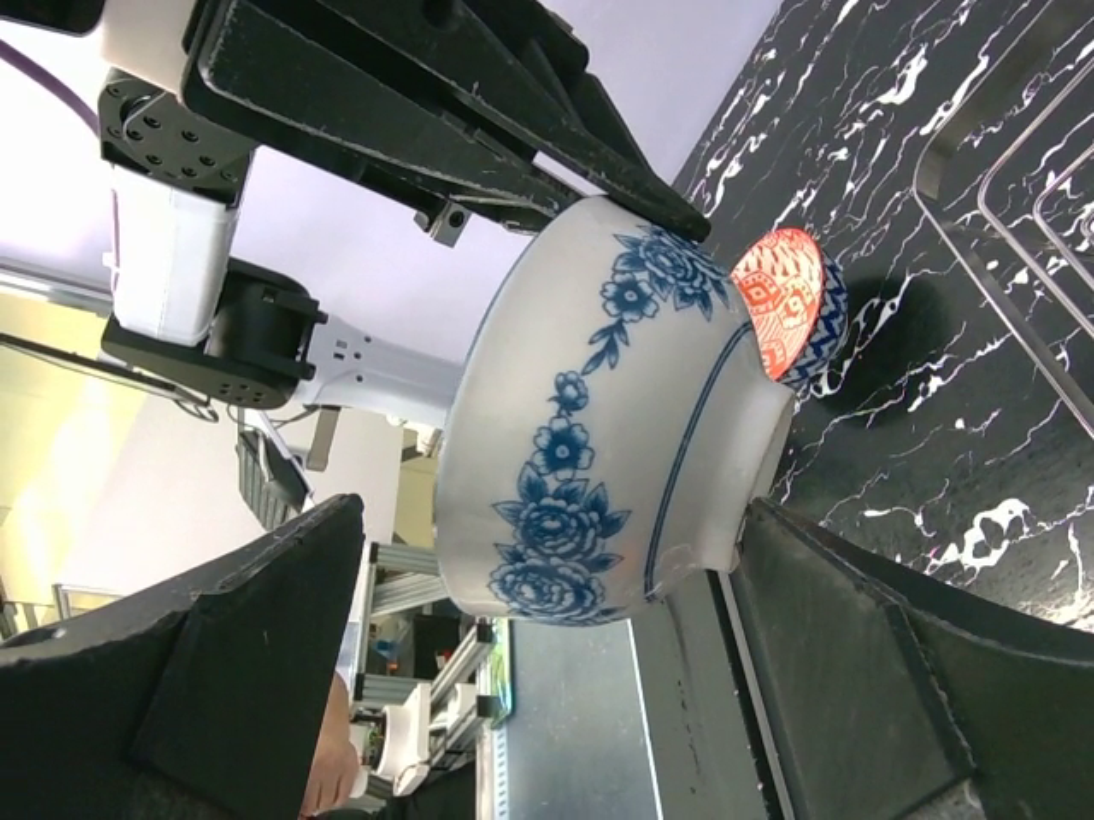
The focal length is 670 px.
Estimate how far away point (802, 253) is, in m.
0.444
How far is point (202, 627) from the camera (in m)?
0.080
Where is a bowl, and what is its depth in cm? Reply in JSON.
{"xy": [617, 427], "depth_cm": 13.3}
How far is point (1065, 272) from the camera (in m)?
0.330
